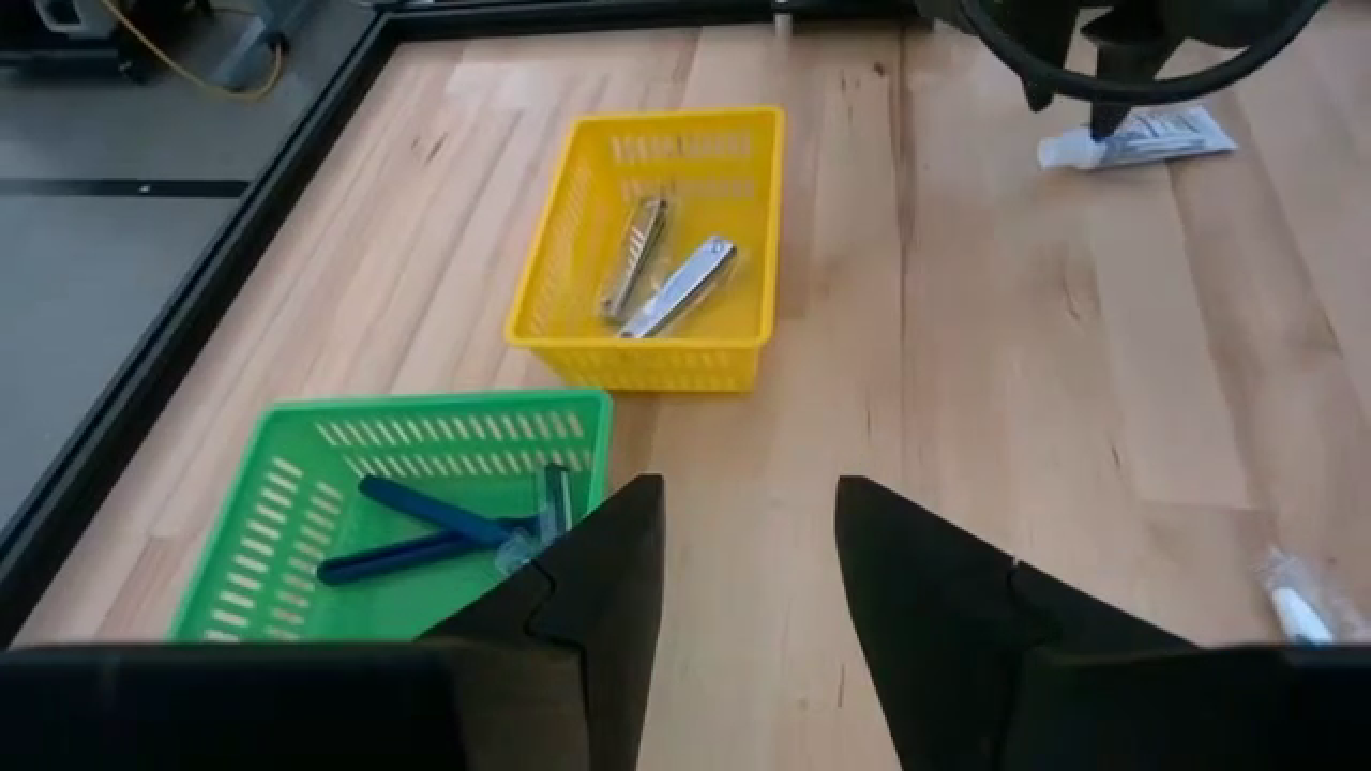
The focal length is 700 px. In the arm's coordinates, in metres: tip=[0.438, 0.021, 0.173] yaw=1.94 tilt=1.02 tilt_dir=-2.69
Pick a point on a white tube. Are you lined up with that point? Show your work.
White tube: at (1164, 135)
Spot straight below the gripper: (788, 743)
Offset right in the picture ≈ 0.226 m
Offset up in the picture ≈ 0.281 m
Picture right, in the arm's axes = (cos(yaw), sin(yaw)) = (cos(1.94), sin(1.94)) = (-0.361, 0.933)
Picture up, in the arm's axes = (-sin(yaw), cos(yaw)) = (-0.933, -0.361)
Move = offset right × picture right + offset up × picture up = 0.226 × (-0.361, 0.933) + 0.281 × (-0.933, -0.361) = (-0.344, 0.109) m
Goal = tip + move = (0.438, 0.021) + (-0.344, 0.109) = (0.094, 0.130) m
Length of the move = √((-0.344)² + 0.109²) = 0.361 m
Lined up (within 0.02 m)? 0.361 ≥ 0.02, so no
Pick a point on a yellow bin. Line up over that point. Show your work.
Yellow bin: at (697, 157)
Spot straight below the gripper: (788, 743)
Offset right in the picture ≈ -0.024 m
Offset up in the picture ≈ 0.277 m
Picture right, in the arm's axes = (cos(yaw), sin(yaw)) = (cos(1.94), sin(1.94)) = (-0.361, 0.933)
Picture up, in the arm's axes = (-sin(yaw), cos(yaw)) = (-0.933, -0.361)
Move = offset right × picture right + offset up × picture up = -0.024 × (-0.361, 0.933) + 0.277 × (-0.933, -0.361) = (-0.250, -0.122) m
Goal = tip + move = (0.438, 0.021) + (-0.250, -0.122) = (0.188, -0.101) m
Length of the move = √((-0.250)² + (-0.122)²) = 0.278 m
Already lined up (within 0.02 m)? 0.278 ≥ 0.02, so no
